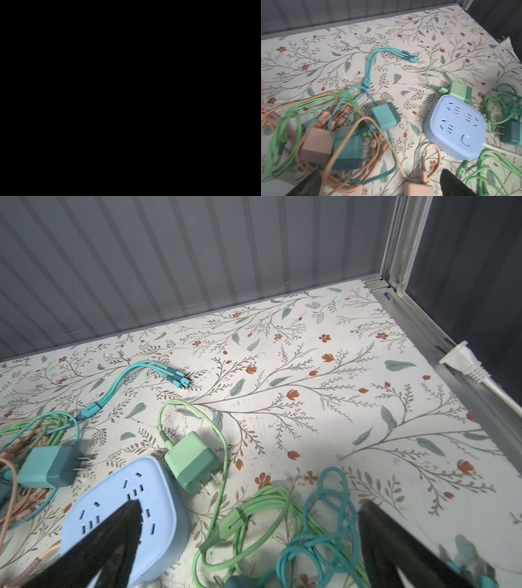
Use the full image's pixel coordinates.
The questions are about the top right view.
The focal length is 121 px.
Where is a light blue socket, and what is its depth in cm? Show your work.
Location: (455, 128)
Edge pixels: (443, 150), (471, 106)
Apparent size = √((471 - 443)² + (150 - 106)²) = 52 px
True size ≈ 10.1 cm
Depth = focal length × true size / apparent size = 121 × 10.1 / 52 = 23.5 cm
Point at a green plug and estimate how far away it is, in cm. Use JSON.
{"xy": [460, 92], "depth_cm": 25.7}
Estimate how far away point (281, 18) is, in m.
0.309
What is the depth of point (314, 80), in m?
0.258
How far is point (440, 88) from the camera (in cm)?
26.7
